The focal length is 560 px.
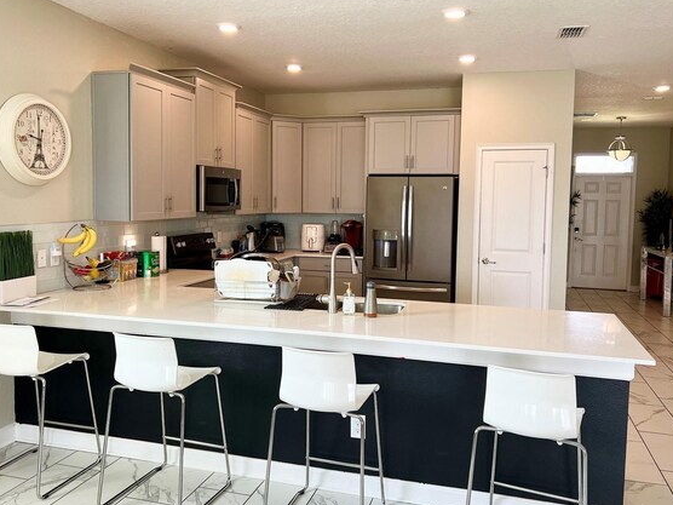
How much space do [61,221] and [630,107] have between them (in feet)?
21.8

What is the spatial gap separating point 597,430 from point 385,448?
102 cm

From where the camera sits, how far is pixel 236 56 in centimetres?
479

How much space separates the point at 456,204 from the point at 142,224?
2.93 m

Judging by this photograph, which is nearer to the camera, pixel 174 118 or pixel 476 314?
pixel 476 314

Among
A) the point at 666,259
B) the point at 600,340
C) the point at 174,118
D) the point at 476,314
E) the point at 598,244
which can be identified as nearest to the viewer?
the point at 600,340

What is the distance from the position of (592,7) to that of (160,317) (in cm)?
315

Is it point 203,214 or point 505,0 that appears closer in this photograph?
point 505,0

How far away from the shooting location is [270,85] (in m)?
6.06

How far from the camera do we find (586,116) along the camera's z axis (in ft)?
25.5

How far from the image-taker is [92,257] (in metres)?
3.92

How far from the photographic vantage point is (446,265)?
5.44 metres

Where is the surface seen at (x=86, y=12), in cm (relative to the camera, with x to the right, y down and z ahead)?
(-166, -159, 368)

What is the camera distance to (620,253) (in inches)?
372

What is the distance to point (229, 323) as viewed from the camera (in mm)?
2745

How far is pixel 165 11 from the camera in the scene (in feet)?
11.9

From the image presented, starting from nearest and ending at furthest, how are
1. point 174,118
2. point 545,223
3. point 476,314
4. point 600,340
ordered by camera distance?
point 600,340
point 476,314
point 174,118
point 545,223

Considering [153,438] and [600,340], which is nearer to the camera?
[600,340]

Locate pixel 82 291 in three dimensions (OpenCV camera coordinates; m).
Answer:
(-1.64, 0.25, 3.62)

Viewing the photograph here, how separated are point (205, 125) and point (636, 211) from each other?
762 centimetres

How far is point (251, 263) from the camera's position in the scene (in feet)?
10.6

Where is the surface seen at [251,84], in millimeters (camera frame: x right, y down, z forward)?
(-925, -1825, 6011)

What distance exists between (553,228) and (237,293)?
3290 mm
